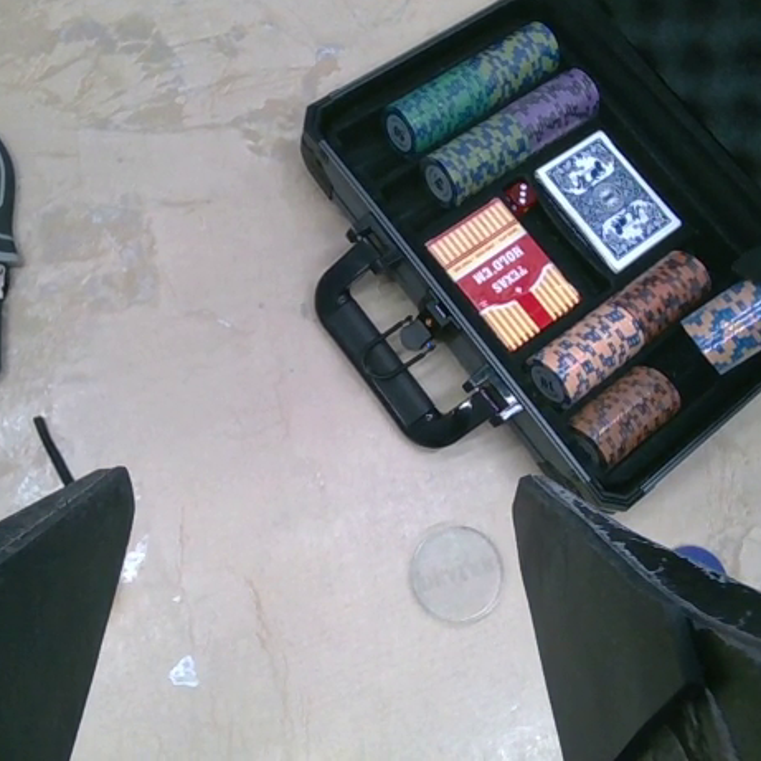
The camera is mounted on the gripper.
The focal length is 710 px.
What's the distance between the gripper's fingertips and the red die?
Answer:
Close to 39 cm.
